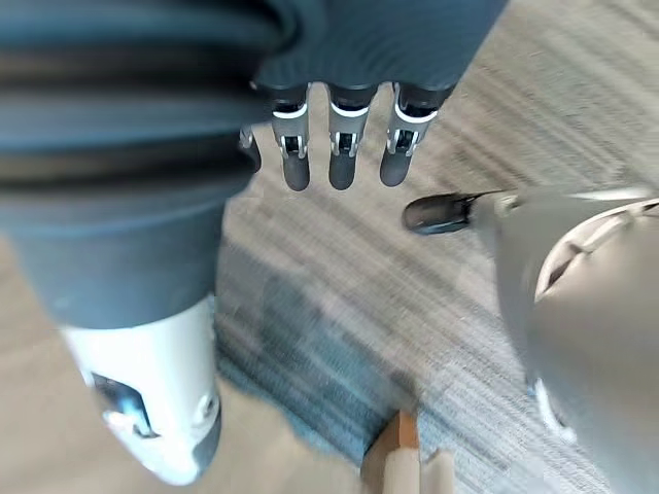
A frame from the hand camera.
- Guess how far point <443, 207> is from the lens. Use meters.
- 0.561 m.
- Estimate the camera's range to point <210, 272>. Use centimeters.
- 8.3 cm.
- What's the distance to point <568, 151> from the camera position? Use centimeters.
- 55.1 cm.
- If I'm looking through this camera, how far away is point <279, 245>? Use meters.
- 0.655 m.
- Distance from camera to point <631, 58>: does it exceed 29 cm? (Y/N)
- Y.
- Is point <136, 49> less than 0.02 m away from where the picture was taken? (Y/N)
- N.
